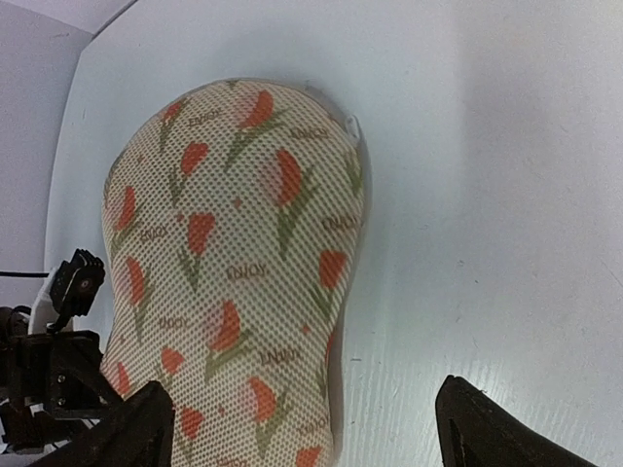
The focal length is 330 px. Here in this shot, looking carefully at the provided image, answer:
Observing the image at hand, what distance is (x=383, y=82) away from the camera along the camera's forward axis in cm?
19.2

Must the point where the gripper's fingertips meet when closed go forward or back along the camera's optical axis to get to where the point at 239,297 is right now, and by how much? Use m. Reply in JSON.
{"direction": "forward", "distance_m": 0.074}

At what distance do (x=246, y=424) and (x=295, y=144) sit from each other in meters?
0.157

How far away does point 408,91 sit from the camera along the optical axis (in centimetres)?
18.3

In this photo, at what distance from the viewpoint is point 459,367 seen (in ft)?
0.520

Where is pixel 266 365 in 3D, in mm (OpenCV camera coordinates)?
(-20, 68, 165)

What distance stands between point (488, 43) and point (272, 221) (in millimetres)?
165

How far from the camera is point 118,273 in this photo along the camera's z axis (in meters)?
0.191

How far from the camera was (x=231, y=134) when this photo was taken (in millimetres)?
178

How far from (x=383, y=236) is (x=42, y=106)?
73.7 centimetres

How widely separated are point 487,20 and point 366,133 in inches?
4.32

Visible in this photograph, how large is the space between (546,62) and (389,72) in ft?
0.323

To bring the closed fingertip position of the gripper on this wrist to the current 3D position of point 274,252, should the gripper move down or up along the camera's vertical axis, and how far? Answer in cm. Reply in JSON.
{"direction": "up", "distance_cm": 4.2}

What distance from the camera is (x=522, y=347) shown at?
14.2 centimetres

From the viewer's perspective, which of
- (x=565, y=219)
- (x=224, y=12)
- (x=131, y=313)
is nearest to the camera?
(x=565, y=219)

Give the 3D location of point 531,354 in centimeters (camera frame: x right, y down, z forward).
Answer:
(11.8, 6.2, 13.8)

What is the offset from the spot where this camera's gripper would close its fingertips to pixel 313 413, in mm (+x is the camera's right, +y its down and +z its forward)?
(5, 49, 76)

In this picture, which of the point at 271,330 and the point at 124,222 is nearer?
the point at 271,330

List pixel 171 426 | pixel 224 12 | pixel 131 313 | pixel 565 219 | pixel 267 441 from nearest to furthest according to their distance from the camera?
pixel 171 426 → pixel 565 219 → pixel 267 441 → pixel 131 313 → pixel 224 12

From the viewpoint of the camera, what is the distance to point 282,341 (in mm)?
166

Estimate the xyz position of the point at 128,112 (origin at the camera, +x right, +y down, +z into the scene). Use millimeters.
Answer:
(-227, -157, 369)

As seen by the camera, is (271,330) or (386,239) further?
(386,239)

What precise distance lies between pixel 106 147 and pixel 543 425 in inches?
20.96

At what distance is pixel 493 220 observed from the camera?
0.156 metres

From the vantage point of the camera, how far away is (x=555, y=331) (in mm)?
132

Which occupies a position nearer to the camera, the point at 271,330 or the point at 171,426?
the point at 171,426

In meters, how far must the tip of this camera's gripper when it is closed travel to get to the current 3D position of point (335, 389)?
0.114
